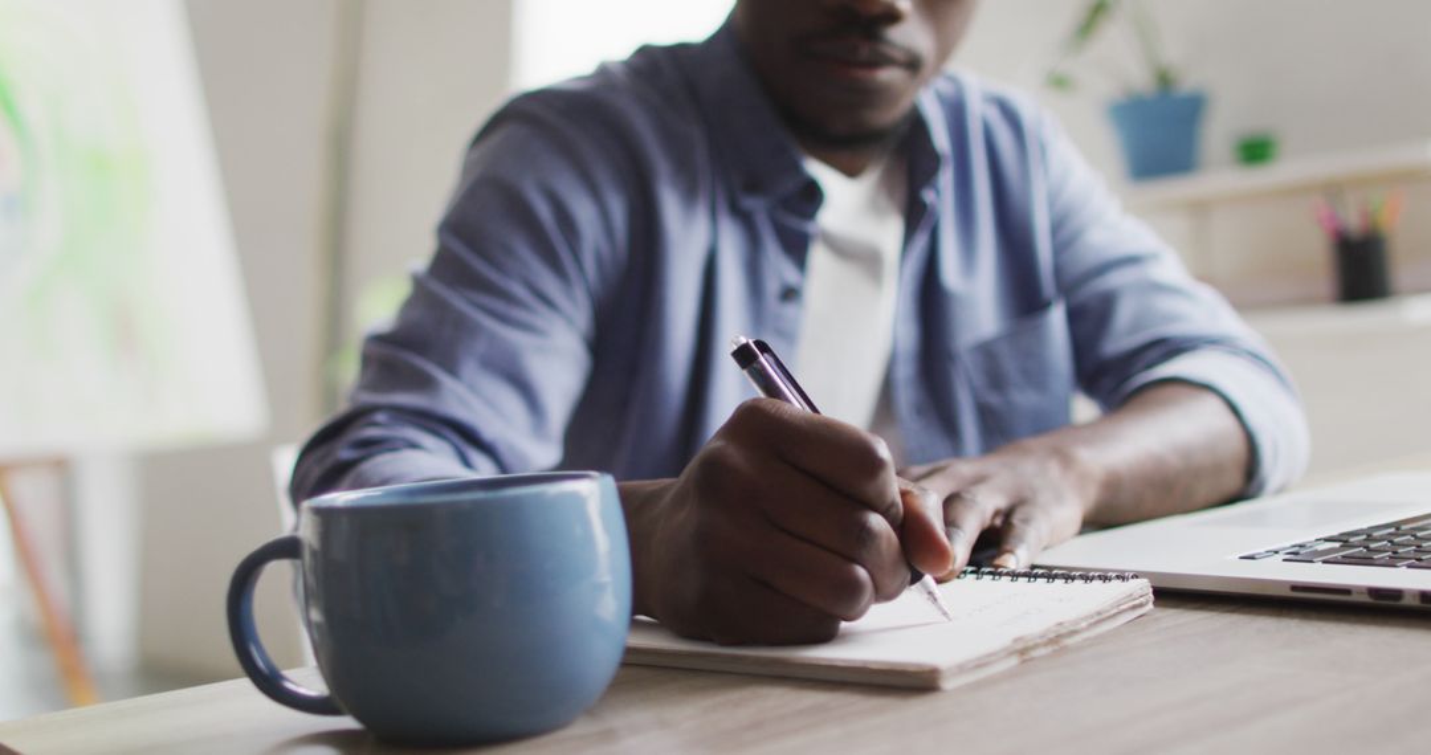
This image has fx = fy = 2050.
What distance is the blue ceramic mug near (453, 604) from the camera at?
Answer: around 603 millimetres
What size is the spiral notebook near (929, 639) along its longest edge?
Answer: around 178 millimetres
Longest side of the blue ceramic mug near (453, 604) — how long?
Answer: around 119 millimetres
